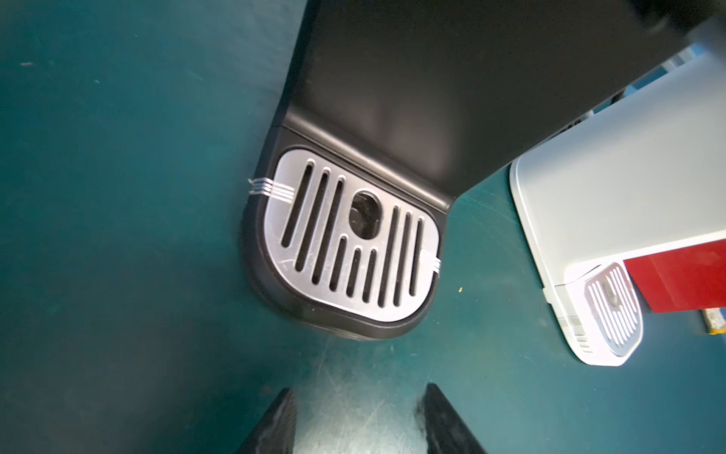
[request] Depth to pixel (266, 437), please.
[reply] 6.5 cm
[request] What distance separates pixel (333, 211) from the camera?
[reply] 13.7 cm
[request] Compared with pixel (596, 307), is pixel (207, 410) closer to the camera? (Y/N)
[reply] Y
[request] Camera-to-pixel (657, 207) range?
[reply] 16.2 cm
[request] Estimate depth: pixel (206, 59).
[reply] 13.9 cm
